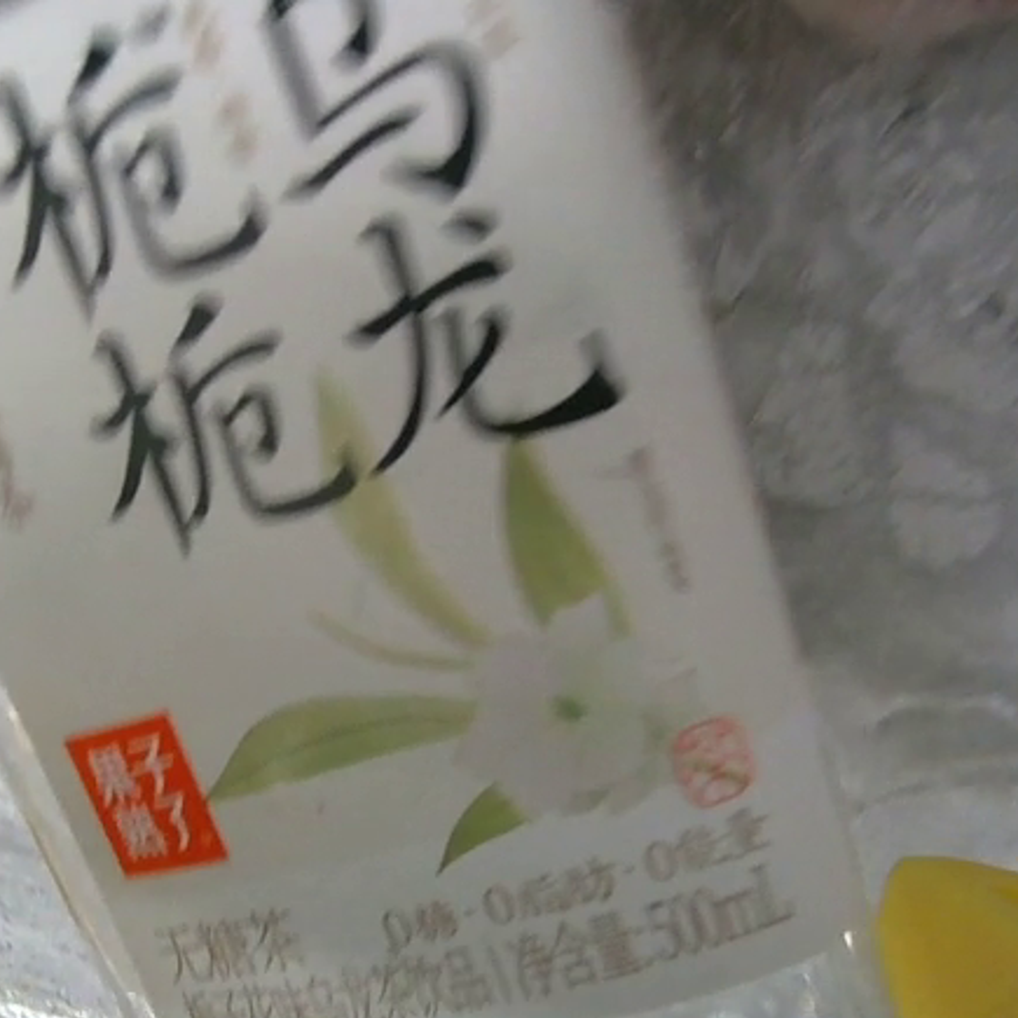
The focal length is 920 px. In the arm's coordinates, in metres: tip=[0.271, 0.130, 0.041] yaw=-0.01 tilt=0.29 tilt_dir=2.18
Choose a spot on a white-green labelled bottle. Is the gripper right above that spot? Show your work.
White-green labelled bottle: pixel (347, 539)
Spot straight below the gripper: (465, 782)
Offset right in the image ≈ 0.000 m
Offset up in the image ≈ 0.043 m
Image right, in the arm's axes = (cos(yaw), sin(yaw)) = (cos(-0.01), sin(-0.01)) = (1.000, -0.010)
Image up, in the arm's axes = (-sin(yaw), cos(yaw)) = (0.010, 1.000)
Move = offset right × image right + offset up × image up = 0.000 × (1.000, -0.010) + 0.043 × (0.010, 1.000) = (0.000, 0.043) m
Goal = tip + move = (0.271, 0.130) + (0.000, 0.043) = (0.271, 0.173) m
Distance to move = √(0.000² + 0.043²) = 0.043 m
Lined up (within 0.02 m)? 0.043 ≥ 0.02, so no
